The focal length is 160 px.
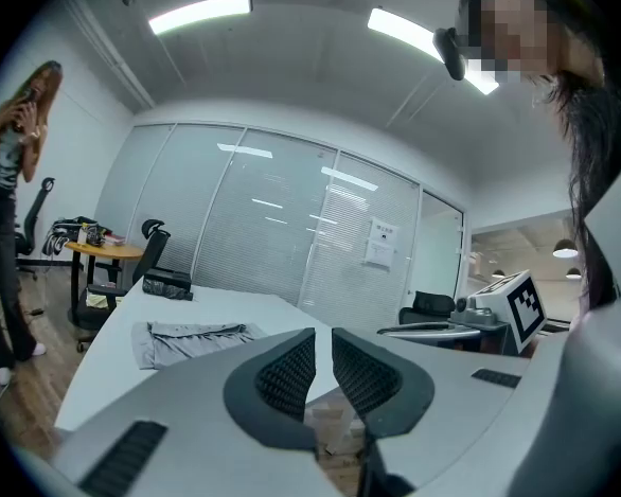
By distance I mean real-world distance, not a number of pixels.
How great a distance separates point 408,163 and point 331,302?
1928 mm

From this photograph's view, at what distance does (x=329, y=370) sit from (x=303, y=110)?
7.816 ft

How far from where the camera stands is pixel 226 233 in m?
1.424

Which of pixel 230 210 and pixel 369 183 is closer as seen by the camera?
pixel 230 210

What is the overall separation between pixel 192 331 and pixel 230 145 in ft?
5.923

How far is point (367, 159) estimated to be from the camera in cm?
161.1

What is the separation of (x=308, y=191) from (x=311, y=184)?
0.073 meters

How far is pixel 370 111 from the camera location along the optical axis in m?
1.673

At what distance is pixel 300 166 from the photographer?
5.060ft

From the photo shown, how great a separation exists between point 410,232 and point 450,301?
878mm

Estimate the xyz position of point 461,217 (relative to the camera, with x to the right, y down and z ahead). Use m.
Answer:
(2.236, -0.474, 1.804)

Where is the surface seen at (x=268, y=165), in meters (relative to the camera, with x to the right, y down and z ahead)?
(-0.430, -0.839, 1.510)

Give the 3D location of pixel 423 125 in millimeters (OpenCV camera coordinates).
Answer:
(1571, -1767, 1639)

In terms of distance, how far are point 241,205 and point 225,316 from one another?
1.109m

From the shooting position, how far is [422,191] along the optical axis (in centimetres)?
167.1

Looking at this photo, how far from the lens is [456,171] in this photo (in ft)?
5.863

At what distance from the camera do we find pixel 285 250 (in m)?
1.468

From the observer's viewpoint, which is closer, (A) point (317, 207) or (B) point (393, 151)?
(A) point (317, 207)

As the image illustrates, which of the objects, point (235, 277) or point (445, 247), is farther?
point (445, 247)

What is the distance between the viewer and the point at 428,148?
5.729 feet

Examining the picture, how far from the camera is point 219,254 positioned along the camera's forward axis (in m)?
1.406
